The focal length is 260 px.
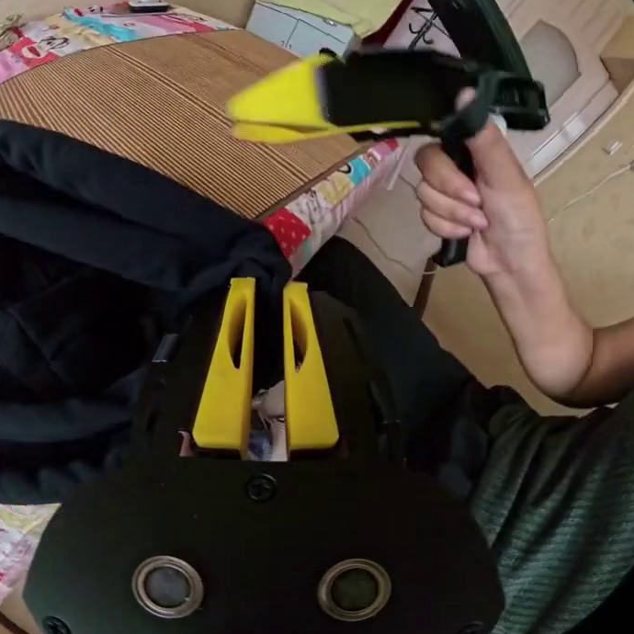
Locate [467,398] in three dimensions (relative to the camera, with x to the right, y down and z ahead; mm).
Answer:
(221, 121, 345)

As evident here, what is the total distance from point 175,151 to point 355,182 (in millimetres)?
360

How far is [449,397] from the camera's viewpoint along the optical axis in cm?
36.7

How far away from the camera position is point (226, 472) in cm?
5.0

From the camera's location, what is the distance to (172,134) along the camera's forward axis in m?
0.325

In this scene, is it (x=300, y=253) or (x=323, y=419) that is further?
(x=300, y=253)

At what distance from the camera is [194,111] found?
36.5 centimetres

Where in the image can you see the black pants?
(57, 268)

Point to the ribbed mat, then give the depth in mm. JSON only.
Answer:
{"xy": [141, 103], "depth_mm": 311}

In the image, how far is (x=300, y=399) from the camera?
0.075m

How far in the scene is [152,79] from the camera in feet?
1.125

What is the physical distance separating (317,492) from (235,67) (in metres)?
0.883

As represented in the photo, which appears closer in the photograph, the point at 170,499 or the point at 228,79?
the point at 170,499

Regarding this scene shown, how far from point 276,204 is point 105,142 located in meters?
0.308

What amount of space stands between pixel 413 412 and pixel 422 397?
0.089 feet

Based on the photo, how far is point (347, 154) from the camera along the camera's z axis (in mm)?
531

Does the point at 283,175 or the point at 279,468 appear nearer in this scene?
the point at 279,468

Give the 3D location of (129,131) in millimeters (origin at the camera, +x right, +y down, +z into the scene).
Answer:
(-305, -308, 285)

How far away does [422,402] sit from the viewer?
14.58 inches
